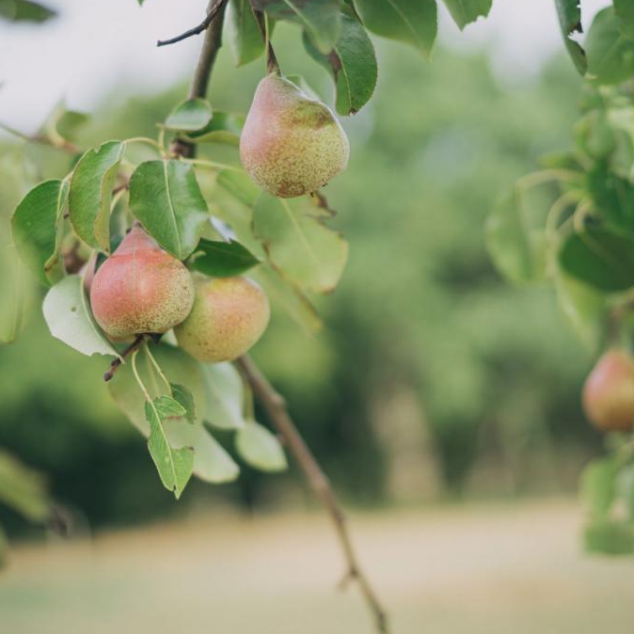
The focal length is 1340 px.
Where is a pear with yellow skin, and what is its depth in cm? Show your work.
Pixel: (291, 140)
Endpoints: (262, 79), (313, 191)
Span in the image = √((313 - 262)² + (191 - 79)²) = 123 px
Physical span ≈ 6.4 cm
Depth = focal length × physical span / span in the image = 1340 × 6.4 / 123 = 69.7 cm
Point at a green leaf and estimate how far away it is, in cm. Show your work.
Pixel: (94, 194)
Endpoints: (87, 245), (103, 143)
Span in the image = √((103 - 87)² + (245 - 143)²) = 103 px
Physical span ≈ 5.3 cm
Depth = focal length × physical span / span in the image = 1340 × 5.3 / 103 = 69.0 cm
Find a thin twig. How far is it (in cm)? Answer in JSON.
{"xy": [209, 16], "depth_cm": 66.6}
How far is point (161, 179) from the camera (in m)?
0.69
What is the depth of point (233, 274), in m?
0.75
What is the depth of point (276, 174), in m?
0.70
